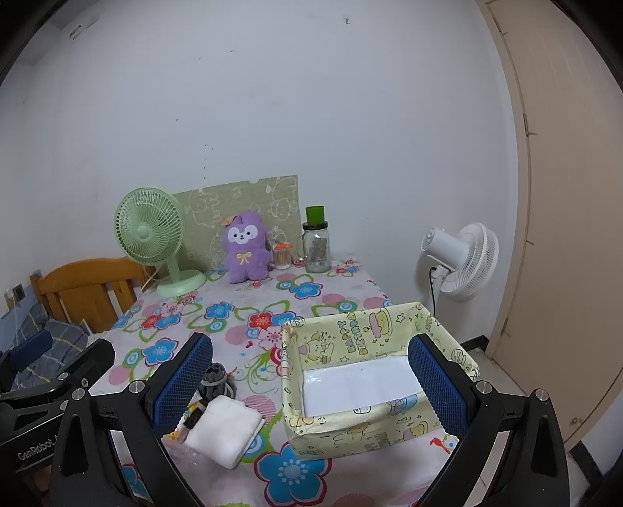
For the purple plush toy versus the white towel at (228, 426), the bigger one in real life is the purple plush toy.
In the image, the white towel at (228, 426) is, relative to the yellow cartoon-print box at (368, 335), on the left.
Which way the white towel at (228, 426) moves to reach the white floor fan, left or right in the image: right.
